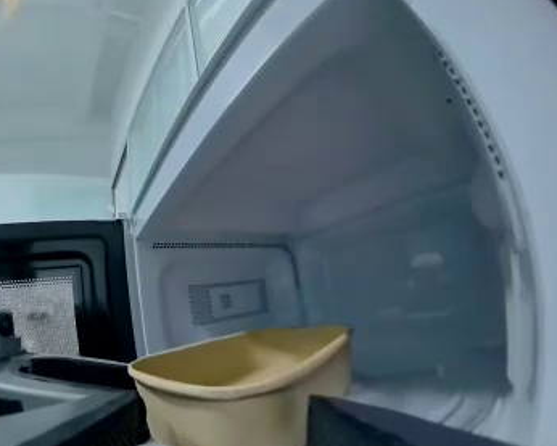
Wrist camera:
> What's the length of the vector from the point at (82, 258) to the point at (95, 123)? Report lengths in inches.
124.8 inches
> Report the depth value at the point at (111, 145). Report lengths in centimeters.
220.6 centimeters
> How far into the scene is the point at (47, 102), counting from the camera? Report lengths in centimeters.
191.0 centimeters
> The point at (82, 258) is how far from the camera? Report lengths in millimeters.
203 millimeters
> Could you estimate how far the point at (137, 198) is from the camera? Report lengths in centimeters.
21.4 centimeters
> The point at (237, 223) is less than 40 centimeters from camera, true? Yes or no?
yes
